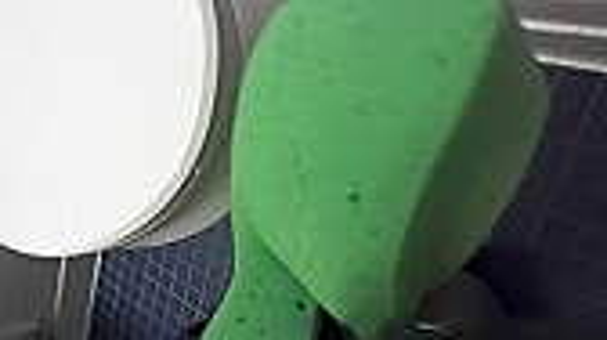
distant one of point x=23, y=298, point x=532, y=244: Point x=23, y=298.
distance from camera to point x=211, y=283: 816 millimetres.
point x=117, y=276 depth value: 1004 millimetres.
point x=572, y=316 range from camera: 467 millimetres.
